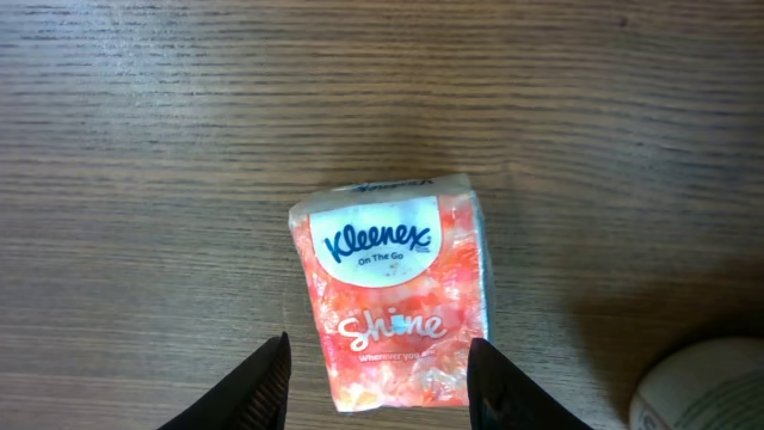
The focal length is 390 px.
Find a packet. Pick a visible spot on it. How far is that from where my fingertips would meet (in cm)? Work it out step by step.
Where the fingertips would meet: pixel (377, 356), depth ~ 9.5 cm
Packet: pixel (388, 237), depth ~ 10.7 cm
Ahead = object depth - fingertip depth = 10.7 - 9.5 = 1.2 cm
Right of the fingertips ~ 0.3 cm
Down from the fingertips ~ -2.9 cm
Total distance = sqrt(ahead**2 + right**2 + down**2) = sqrt(1.2**2 + 0.3**2 + (-2.9)**2) = 3.2 cm
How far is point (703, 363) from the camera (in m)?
0.131
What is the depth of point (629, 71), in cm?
11.6
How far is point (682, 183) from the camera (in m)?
0.127
